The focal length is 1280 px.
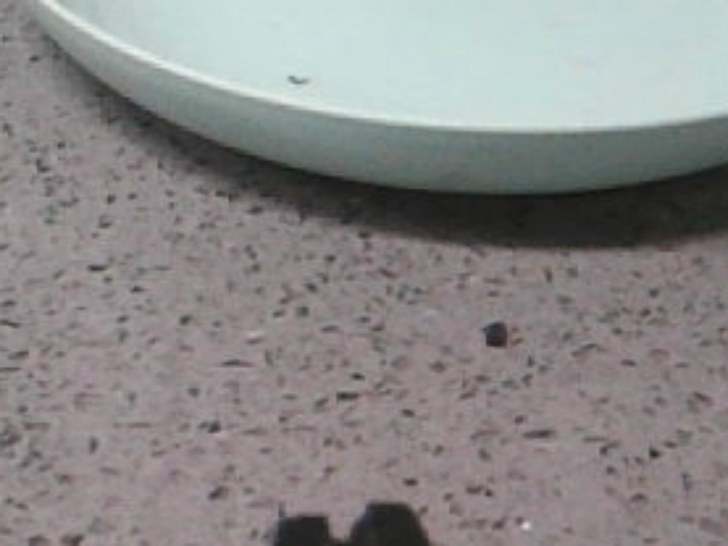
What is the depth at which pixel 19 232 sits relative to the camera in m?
0.221

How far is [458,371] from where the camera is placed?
19.9 centimetres

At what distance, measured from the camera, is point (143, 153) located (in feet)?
0.793

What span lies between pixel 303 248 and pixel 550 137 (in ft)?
0.156

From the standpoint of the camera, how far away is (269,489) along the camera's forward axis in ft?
0.585

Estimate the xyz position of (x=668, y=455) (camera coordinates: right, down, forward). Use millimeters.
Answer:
(44, 26, 187)

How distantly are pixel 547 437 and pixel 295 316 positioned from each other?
0.149 feet

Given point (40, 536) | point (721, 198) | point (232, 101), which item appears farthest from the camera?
point (721, 198)

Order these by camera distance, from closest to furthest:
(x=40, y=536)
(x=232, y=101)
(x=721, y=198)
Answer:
(x=40, y=536) < (x=232, y=101) < (x=721, y=198)

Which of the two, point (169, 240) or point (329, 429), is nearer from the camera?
point (329, 429)

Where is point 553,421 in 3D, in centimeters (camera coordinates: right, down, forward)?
(2.8, 2.2, 19.1)

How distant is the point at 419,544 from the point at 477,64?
0.574 ft

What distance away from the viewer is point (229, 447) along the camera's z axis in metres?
0.184

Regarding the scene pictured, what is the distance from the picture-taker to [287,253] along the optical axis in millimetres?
220

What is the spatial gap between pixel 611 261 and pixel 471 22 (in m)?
0.080

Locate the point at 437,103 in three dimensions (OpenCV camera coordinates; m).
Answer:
(0.015, -0.034, 0.254)

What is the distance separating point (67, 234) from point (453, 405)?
0.246 feet

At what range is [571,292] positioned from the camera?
0.215m

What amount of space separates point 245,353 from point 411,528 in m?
0.094

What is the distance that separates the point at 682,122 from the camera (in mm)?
204

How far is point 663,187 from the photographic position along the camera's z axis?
240 millimetres

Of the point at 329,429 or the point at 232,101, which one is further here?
the point at 232,101
